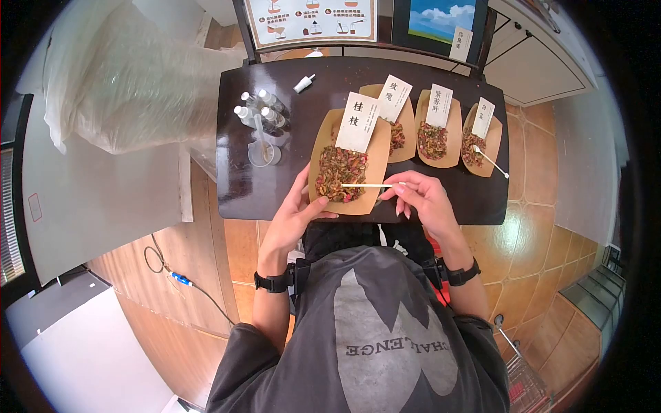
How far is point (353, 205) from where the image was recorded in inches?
13.98

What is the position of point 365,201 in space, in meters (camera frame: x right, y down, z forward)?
(0.089, -0.022, 0.352)

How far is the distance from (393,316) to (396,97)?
1.325ft

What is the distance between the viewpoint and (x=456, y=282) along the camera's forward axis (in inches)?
11.31

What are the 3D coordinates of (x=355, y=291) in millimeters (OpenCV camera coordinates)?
(66, 122, 316)

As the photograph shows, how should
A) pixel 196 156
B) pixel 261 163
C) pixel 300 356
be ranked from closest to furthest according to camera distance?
pixel 300 356
pixel 261 163
pixel 196 156

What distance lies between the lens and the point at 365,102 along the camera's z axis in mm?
285

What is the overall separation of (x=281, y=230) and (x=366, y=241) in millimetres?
222

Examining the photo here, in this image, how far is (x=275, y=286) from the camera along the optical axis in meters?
0.342

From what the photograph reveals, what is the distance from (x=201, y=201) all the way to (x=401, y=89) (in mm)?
1163

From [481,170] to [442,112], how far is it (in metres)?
0.163

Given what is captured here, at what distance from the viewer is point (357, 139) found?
1.076 ft

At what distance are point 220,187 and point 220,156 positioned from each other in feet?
0.248

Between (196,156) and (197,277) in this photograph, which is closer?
(196,156)

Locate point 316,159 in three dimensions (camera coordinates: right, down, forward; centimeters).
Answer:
(0.4, -8.7, 33.1)

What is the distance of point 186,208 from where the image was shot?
1150 mm

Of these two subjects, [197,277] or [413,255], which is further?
[197,277]

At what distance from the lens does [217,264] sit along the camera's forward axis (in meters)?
1.224

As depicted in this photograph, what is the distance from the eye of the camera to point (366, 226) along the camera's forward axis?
477 mm

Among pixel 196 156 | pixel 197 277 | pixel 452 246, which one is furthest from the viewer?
pixel 197 277

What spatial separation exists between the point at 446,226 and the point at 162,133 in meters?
0.706

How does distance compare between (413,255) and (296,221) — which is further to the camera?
(413,255)

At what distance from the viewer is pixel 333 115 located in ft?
1.015
